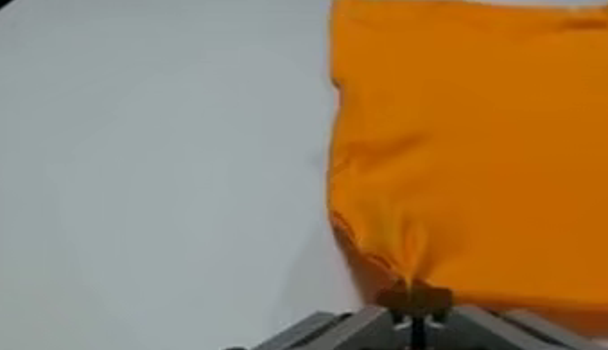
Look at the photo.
depth of pixel (490, 185)
Answer in a sentence.
=> Pixel (490, 185) sits about 335 millimetres away.
Along the viewing direction, how far away is pixel (574, 221)? Tell me briefly.
=> Maybe 306 millimetres.
If I'm looking through this camera, how far away is pixel (99, 142)? Tell me briefly.
=> Looks like 383 millimetres.
What's the depth to pixel (404, 79)? Tell me briefly.
=> Depth: 443 millimetres.
In this picture, how far from the camera is pixel (571, 121)? Tell me briefly.
=> 396 millimetres from the camera.
Which would the camera see as farther away: pixel (486, 6) or pixel (497, 192)? Answer in a sentence.
=> Pixel (486, 6) is further.
Find the real distance, not the image one, between pixel (490, 185) and pixel (574, 221). Tell me briefly.
=> approx 52 millimetres
